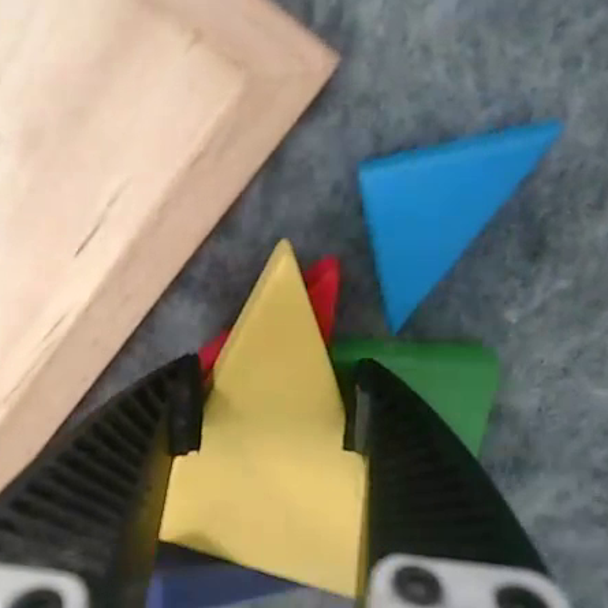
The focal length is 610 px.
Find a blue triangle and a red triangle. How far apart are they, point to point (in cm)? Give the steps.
Blue triangle: at (431, 198), depth ~ 11.1 cm
Red triangle: at (321, 278), depth ~ 11.9 cm
Offset across the image ~ 2.4 cm
Depth offset = 11.9 - 11.1 = 0.8 cm
Straight-line distance = sqrt(offset across the image**2 + depth offset**2) = sqrt(2.4**2 + 0.8**2) = 2.5 cm
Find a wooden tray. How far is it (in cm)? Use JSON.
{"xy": [33, 127], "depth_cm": 11.2}
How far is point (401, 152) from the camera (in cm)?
11.4
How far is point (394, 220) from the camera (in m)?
0.11
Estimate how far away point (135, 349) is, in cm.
13.3
